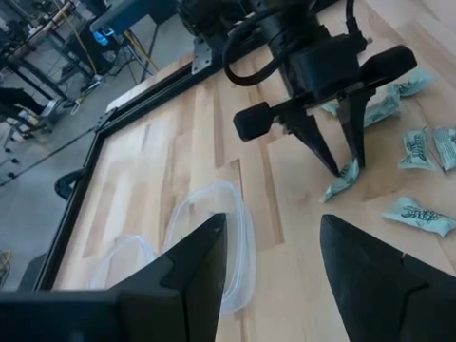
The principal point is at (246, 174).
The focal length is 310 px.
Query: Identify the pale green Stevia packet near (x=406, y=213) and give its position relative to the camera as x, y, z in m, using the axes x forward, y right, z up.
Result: (0.270, 0.140, -0.035)
